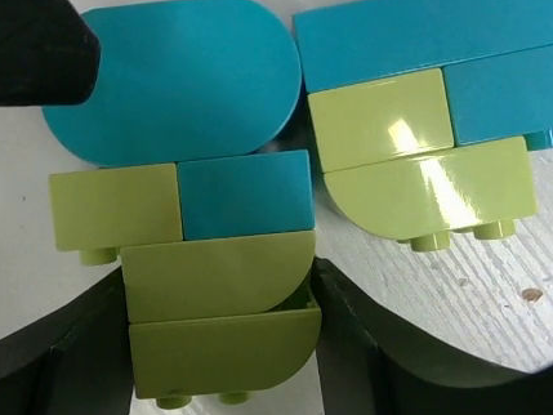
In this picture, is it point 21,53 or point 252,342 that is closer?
point 21,53

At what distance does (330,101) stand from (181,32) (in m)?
0.038

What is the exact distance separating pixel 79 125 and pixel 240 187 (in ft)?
0.134

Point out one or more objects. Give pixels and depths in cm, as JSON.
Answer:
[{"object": "yellow-green curved blocks", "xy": [219, 338], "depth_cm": 12.2}]

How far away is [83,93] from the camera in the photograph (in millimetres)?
88

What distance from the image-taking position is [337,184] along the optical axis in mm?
121

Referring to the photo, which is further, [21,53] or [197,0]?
[197,0]

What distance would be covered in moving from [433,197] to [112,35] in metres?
0.084

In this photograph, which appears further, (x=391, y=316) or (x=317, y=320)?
(x=317, y=320)

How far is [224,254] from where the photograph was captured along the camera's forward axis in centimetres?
12.1

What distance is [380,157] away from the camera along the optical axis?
0.397 feet

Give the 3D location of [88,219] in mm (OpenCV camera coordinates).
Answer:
(-45, 3, 120)

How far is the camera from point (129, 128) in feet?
0.389

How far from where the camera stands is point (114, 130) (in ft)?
0.389

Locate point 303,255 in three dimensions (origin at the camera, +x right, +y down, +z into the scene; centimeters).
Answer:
(0.6, 1.2, 12.3)

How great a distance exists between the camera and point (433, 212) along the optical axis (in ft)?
0.400

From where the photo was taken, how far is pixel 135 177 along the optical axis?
4.70 inches

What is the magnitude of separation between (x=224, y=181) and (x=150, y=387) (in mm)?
54
